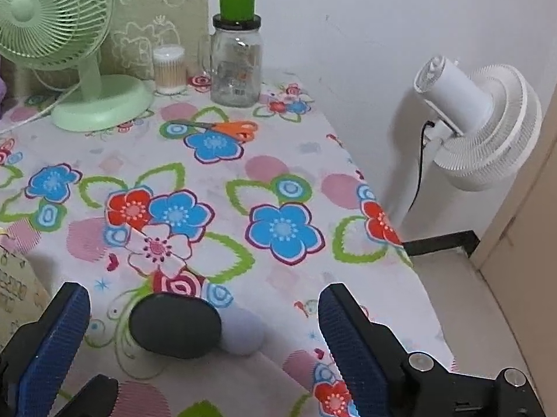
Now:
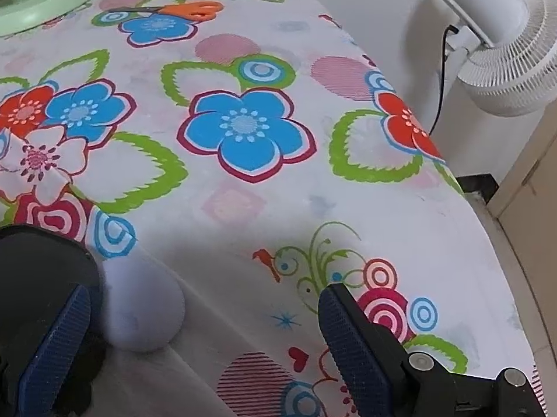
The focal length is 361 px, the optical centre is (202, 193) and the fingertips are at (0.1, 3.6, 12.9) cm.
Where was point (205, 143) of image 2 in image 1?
[262, 241]
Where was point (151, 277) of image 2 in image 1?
[245, 317]
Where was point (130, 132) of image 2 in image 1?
[215, 233]
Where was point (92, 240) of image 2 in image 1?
[206, 298]
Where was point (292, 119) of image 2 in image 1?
[311, 224]
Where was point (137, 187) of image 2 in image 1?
[227, 268]
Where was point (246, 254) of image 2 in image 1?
[291, 303]
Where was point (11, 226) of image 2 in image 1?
[155, 292]
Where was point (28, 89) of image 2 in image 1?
[128, 191]
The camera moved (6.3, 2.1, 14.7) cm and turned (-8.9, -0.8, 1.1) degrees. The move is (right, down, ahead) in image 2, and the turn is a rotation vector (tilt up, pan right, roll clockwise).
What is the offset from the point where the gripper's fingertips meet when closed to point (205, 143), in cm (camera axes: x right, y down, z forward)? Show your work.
In image 1: (262, 241)
Lens distortion: small
Without the rotation = (262, 241) rotated by (8.9, 0.8, -1.1) degrees = (267, 183)
Parallax in x = 267 − 205 = 62 px
Pixels from centre = 267 − 202 = 65 px
Depth = (focal length × move right − pixels from centre × move ahead) / parallax = (361 × 6.3 − 65 × 14.7) / 62 = (2274.3 − 955.5) / 62 = 1318.8 / 62 = 21.3 cm
Right of the camera = (x − centre x) × depth / focal length = (205 − 202) × 21.3 / 361 = 0.2 cm
Down from the camera = (y − centre y) × depth / focal length = (143 − 193) × 21.3 / 361 = -3.0 cm
Offset = (right, down, depth) − fingertips = (0.2, -3.0, 21.3) − (0.1, 3.6, 12.9) = (0.1, -6.6, 8.4) cm
If I closed now, would that point be between the fingertips? no
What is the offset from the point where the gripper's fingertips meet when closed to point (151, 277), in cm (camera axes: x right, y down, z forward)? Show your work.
In image 1: (245, 317)
Lens distortion: small
Without the rotation = (245, 317) rotated by (8.9, 0.8, -1.1) degrees = (250, 256)
Parallax in x = 250 − 151 = 99 px
Pixels from centre = 250 − 202 = 48 px
Depth = (focal length × move right − pixels from centre × move ahead) / parallax = (361 × 6.3 − 48 × 14.7) / 99 = (2274.3 − 705.6) / 99 = 1568.7 / 99 = 15.8 cm
Right of the camera = (x − centre x) × depth / focal length = (151 − 202) × 15.8 / 361 = -2.2 cm
Down from the camera = (y − centre y) × depth / focal length = (277 − 193) × 15.8 / 361 = 3.7 cm
Offset = (right, down, depth) − fingertips = (-2.2, 3.7, 15.8) − (0.1, 3.6, 12.9) = (-2.3, 0.1, 2.9) cm
If I closed now, would that point be between the fingertips? no
